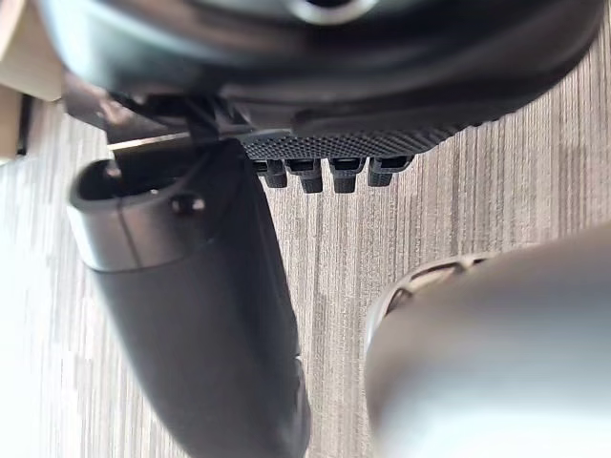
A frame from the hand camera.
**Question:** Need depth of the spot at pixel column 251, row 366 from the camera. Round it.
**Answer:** 5 centimeters, roughly.

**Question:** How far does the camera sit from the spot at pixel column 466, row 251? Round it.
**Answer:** Depth: 56 centimeters.

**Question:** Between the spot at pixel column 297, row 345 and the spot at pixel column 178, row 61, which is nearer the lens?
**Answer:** The spot at pixel column 178, row 61 is closest.

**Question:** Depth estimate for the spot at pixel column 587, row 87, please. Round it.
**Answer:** 49 centimeters from the camera.

